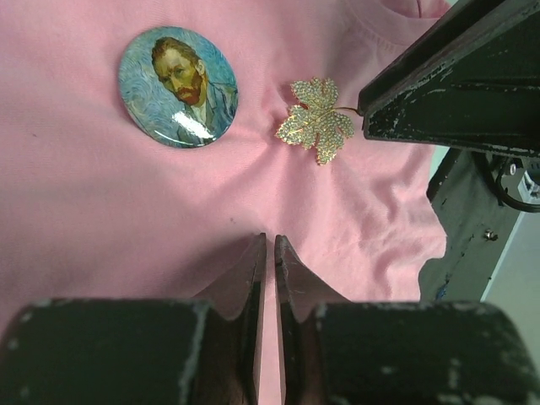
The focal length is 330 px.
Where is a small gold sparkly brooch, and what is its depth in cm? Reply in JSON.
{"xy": [314, 124], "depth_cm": 15.5}
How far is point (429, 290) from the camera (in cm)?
23.4
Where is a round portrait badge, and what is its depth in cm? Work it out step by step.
Position in the image: (177, 80)
Edges: (178, 28), (178, 147)
Span in the image = 147 - 28 = 119 px
Physical span ~ 4.3 cm
Depth = focal length * physical span / span in the image = 330 * 4.3 / 119 = 11.9 cm
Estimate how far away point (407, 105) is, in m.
0.129
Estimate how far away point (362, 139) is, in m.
0.182
